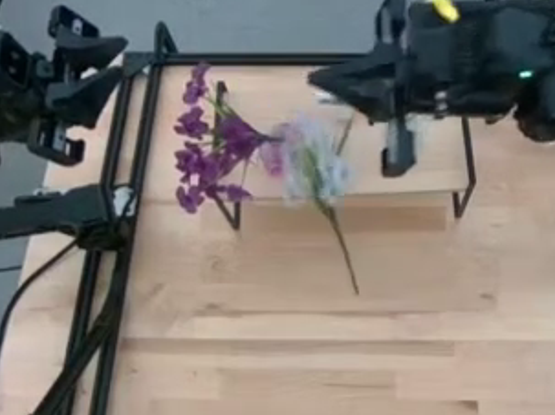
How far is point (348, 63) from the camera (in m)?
0.543
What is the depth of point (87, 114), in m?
0.608
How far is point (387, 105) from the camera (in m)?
0.525
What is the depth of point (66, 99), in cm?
58.0
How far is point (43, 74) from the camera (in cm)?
61.6
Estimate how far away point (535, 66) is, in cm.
49.7
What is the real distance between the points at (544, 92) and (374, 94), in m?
0.163
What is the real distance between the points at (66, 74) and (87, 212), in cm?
35.5
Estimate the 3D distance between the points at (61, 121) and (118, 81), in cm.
7.0
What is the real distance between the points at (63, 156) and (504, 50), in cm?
43.5
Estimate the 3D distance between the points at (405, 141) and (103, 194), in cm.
62.7
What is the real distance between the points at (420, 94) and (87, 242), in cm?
67.0
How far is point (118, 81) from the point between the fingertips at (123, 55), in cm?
2.7
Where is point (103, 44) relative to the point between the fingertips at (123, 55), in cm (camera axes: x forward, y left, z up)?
1.1, 2.5, 1.3
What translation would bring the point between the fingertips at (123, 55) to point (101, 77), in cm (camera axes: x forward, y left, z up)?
-1.1, 1.7, -2.4
